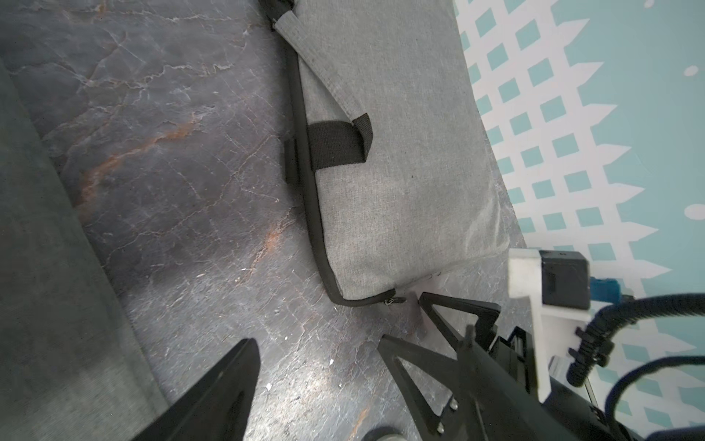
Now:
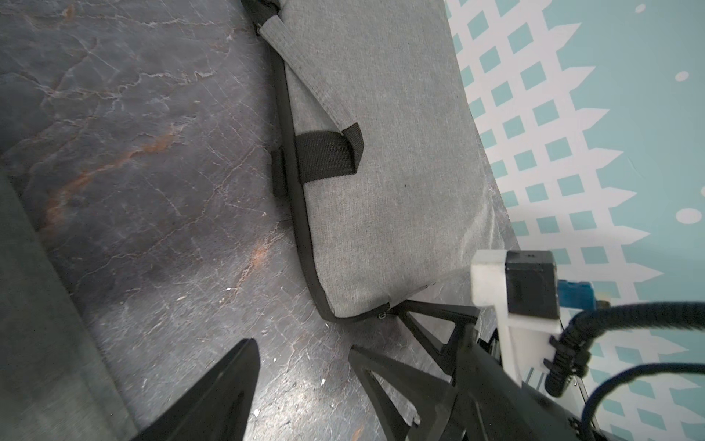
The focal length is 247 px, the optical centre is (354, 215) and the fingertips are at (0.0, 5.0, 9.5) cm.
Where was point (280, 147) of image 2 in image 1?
[293, 137]
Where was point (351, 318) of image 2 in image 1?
[358, 301]
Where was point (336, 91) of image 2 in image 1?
[347, 83]
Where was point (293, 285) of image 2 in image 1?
[304, 268]
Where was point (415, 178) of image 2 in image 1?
[422, 169]
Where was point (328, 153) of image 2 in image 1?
[338, 142]
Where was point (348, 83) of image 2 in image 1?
[358, 76]
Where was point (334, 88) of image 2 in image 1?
[345, 80]
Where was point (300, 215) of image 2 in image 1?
[311, 201]
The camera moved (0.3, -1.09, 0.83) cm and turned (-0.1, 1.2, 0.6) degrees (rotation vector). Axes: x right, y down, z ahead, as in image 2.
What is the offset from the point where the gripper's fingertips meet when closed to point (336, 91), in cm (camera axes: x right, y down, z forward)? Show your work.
Same point in image 1: (347, 83)
Lens distortion: small
With the camera's turn undone = (347, 83) rotated by (0.1, -1.2, -0.6) degrees = (340, 82)
Shift in y = 82 - 91 = -9 px, too small to triangulate
Depth by eye: about 22.0 cm
Right of the camera: about -1.5 cm
Down from the camera: about -10.3 cm
Offset = (right, down, depth) - fingertips = (-1.5, -10.3, 22.0) - (0.0, 5.0, 9.5) = (-1.5, -15.3, 12.5) cm
Would closing now pinch that exact spot? no
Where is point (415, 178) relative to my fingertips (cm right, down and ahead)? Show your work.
Same point in image 1: (422, 169)
Lens distortion: small, but non-square pixels can throw off triangulation
Depth by eye: about 26.7 cm
Right of the camera: about 6.7 cm
Down from the camera: about -3.8 cm
Offset = (right, down, depth) - fingertips = (6.7, -3.8, 26.7) - (0.0, 5.0, 9.5) = (6.7, -8.8, 17.2) cm
Would closing now pinch that exact spot? no
